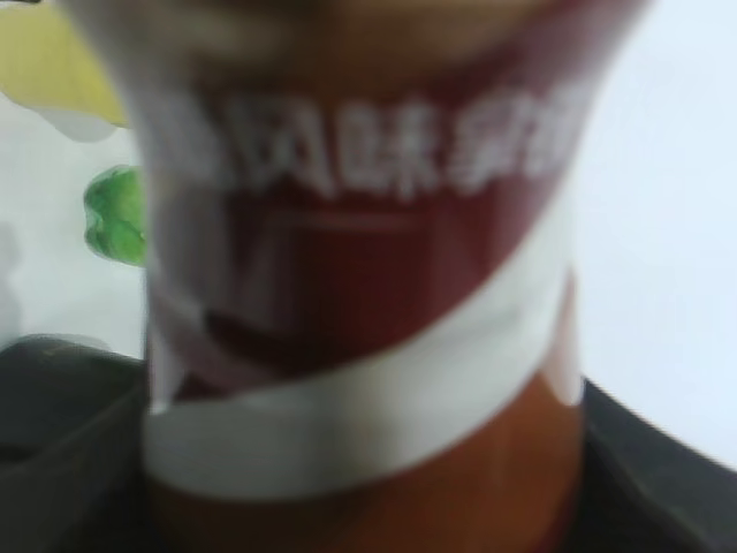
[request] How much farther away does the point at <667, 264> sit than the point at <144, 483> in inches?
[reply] 15.9 inches
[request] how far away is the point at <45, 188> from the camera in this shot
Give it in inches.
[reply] 14.5 inches
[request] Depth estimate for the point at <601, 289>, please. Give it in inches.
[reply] 19.1 inches
